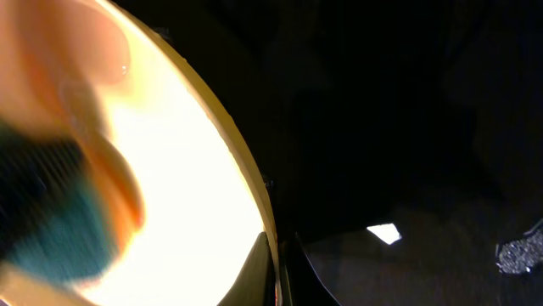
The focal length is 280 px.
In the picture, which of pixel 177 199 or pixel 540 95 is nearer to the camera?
pixel 540 95

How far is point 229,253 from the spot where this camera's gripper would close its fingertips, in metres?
0.02

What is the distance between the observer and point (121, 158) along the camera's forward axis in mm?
116

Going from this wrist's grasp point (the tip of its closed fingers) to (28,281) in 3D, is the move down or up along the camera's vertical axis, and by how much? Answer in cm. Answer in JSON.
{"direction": "down", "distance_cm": 3.2}

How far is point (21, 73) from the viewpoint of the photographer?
4.32 inches

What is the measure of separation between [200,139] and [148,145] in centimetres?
2.5

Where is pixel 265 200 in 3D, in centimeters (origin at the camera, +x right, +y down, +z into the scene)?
(-0.1, 1.7, 9.5)

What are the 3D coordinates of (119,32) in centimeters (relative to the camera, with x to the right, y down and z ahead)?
(-5.1, -4.0, 9.2)

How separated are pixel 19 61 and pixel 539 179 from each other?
0.18 metres

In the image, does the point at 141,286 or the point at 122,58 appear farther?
the point at 141,286

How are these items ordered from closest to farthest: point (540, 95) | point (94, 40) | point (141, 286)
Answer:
point (540, 95) → point (94, 40) → point (141, 286)

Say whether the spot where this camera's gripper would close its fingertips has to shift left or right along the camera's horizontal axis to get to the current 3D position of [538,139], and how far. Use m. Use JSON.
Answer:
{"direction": "right", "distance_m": 0.065}

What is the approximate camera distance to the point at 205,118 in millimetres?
96

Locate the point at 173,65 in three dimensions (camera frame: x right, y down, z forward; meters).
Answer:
(-0.031, -0.028, 0.090)

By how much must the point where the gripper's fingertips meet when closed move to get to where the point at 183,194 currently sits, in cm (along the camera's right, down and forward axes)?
(-3.4, -1.8, 1.6)

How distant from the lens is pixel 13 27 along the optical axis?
10.2 centimetres

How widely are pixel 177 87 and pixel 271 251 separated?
0.208ft

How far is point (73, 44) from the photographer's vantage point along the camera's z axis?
101 mm

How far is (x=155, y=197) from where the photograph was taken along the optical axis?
0.380ft

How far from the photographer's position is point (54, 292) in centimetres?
14.4

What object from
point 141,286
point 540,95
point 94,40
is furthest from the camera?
point 141,286

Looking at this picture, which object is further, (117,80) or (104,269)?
(104,269)

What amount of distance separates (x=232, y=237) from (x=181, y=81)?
61 mm

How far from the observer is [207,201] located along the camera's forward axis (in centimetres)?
10.8

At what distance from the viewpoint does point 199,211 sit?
0.11 meters

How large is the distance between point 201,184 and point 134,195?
36mm
